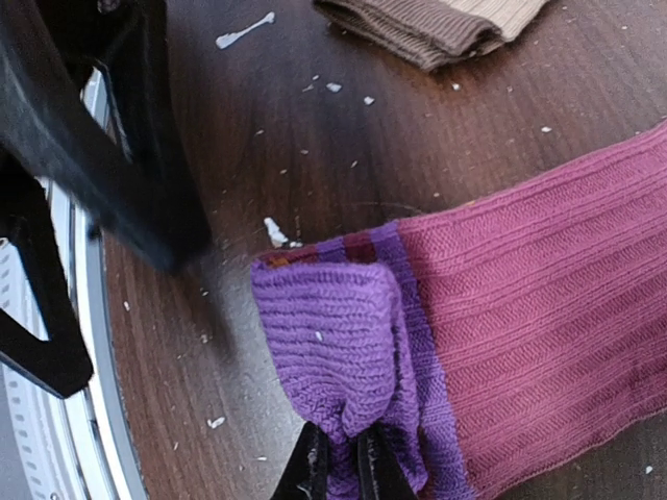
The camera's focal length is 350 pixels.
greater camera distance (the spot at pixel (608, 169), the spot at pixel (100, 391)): the spot at pixel (100, 391)
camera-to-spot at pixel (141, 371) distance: 12.7 centimetres
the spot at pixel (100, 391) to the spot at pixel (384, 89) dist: 18.0 centimetres
